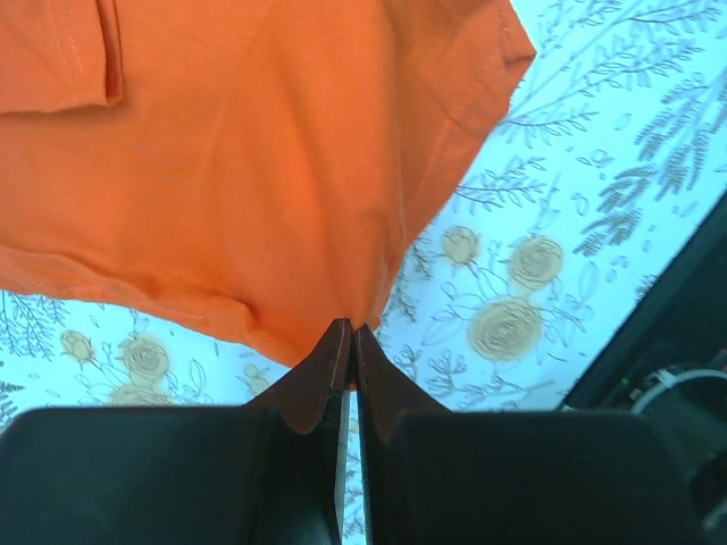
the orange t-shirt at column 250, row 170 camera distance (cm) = 19.2
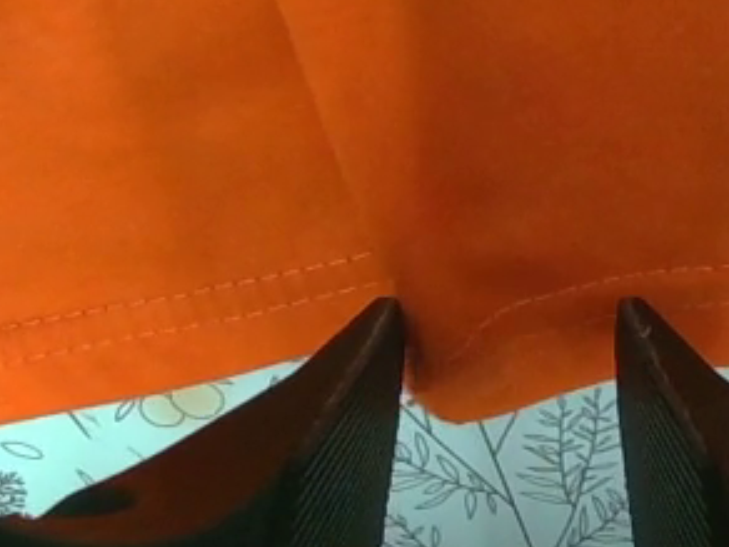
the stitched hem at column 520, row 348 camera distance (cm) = 15.5
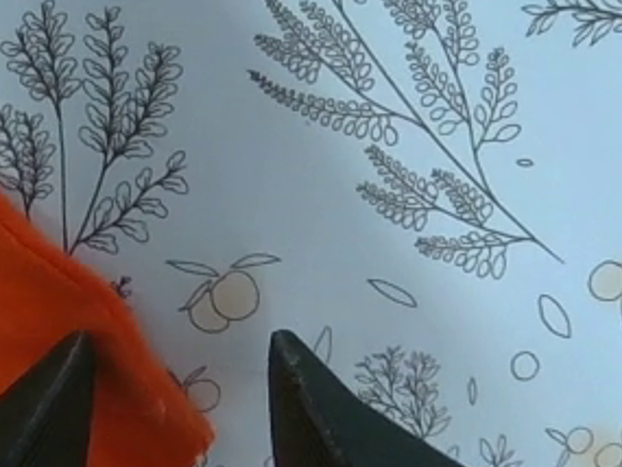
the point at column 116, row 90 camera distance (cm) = 13.8
